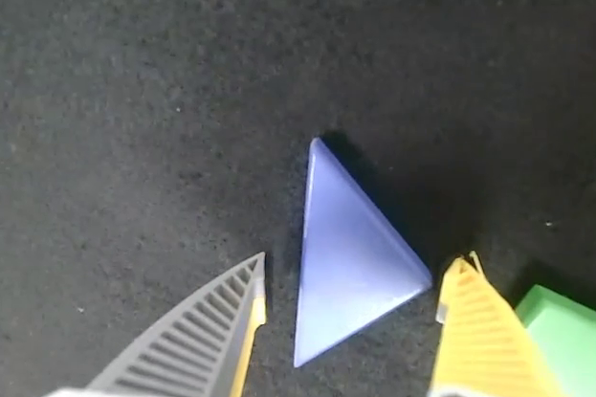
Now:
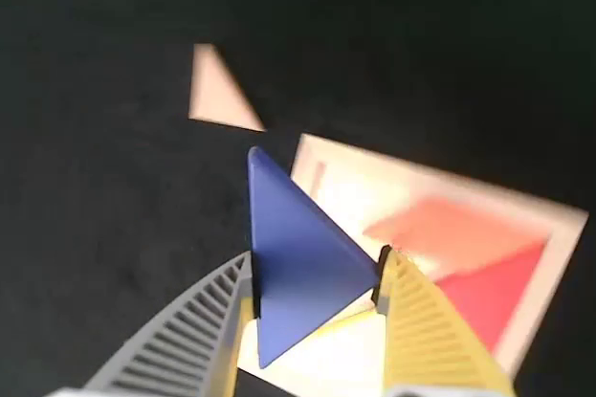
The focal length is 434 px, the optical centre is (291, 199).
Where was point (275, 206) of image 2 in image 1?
moved
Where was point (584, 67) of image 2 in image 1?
out of view
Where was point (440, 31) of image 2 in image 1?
out of view
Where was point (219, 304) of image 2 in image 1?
on the gripper
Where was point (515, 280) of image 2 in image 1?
out of view
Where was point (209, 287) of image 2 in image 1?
on the gripper
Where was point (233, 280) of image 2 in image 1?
on the gripper
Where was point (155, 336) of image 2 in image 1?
on the gripper
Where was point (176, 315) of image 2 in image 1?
on the gripper
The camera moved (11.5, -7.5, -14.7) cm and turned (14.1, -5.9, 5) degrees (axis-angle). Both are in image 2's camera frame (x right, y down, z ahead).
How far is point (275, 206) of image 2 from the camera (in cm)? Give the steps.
In image 1: it moved, so can't triangulate
Depth by eye ≈ 11.6 cm
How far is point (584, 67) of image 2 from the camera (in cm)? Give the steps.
In image 1: out of view, so can't triangulate
Depth by eye ≈ 16.3 cm
